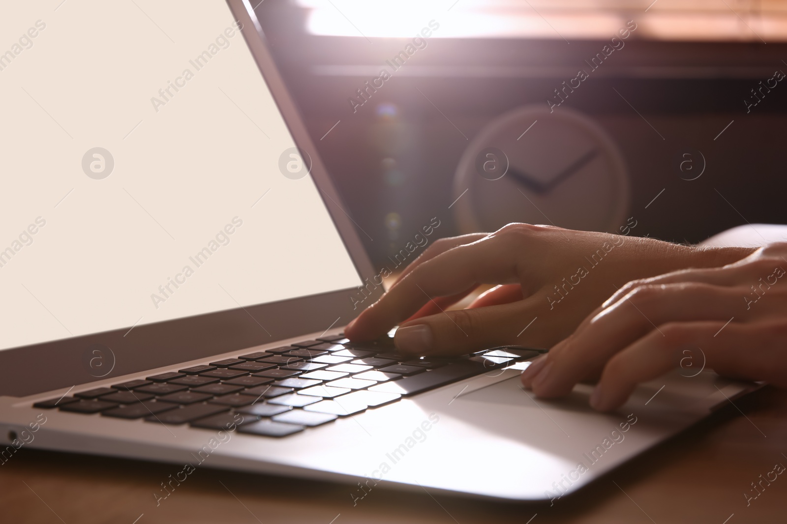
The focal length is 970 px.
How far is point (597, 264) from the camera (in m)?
0.521
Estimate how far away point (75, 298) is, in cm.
42.1
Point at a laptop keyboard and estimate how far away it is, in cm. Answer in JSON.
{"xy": [285, 385], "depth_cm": 39.4}
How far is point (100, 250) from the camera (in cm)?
44.0
